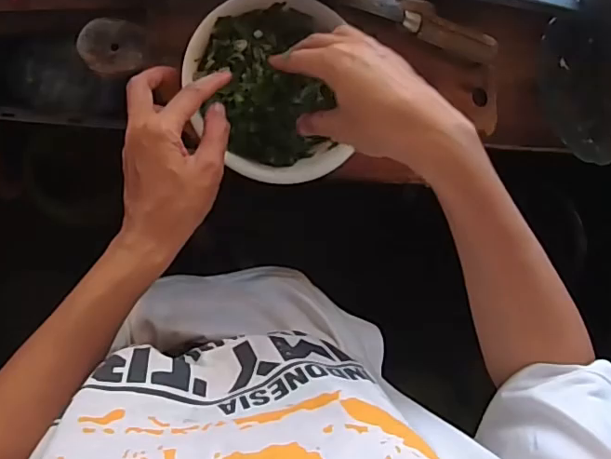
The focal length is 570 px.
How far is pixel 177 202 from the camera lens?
1.182 feet

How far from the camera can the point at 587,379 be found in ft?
1.11

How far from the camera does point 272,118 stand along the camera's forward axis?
45.1 centimetres

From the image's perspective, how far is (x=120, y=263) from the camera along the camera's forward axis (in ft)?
1.16

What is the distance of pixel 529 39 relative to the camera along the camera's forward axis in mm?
643

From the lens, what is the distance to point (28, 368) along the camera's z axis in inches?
13.24

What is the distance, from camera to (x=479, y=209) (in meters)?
0.34
